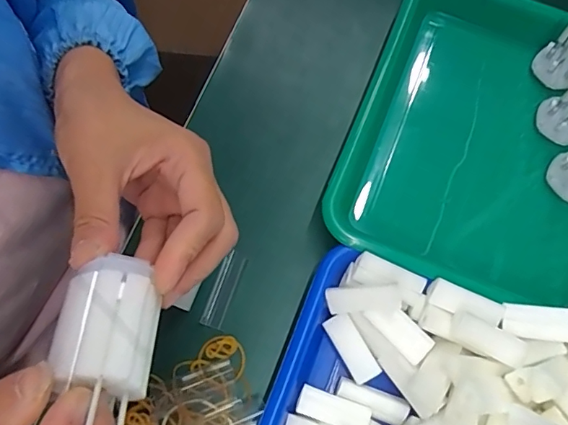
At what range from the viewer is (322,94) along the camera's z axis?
1.316 feet

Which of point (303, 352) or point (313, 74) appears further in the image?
point (313, 74)

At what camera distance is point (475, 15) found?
40.1cm

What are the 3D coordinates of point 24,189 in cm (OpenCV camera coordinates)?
(-15.3, -1.4, 28.3)

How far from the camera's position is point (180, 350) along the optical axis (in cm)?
32.3

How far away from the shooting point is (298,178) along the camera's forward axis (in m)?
0.377

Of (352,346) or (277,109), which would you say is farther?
(277,109)

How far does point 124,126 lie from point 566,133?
1.063 feet

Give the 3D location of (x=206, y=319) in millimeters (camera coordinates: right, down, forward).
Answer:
(-53, 74, 330)

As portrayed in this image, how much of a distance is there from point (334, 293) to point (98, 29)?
22.1 cm

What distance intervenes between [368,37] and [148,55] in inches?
7.50

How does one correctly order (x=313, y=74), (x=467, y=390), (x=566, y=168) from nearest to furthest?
(x=467, y=390), (x=566, y=168), (x=313, y=74)

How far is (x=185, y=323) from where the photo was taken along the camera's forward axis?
328 millimetres

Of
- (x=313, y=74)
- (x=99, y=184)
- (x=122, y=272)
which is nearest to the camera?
(x=122, y=272)

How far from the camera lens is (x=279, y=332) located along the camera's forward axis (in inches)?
12.92

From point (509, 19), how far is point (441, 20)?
5.3cm

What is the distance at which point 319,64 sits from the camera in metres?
0.413

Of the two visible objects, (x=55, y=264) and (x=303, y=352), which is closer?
(x=303, y=352)

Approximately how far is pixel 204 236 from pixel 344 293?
0.115 m

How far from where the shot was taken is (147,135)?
0.242 metres

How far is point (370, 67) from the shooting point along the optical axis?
1.325ft

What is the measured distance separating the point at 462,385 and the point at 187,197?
181 millimetres

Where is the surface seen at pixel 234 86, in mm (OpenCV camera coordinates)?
(-42, -107, 407)
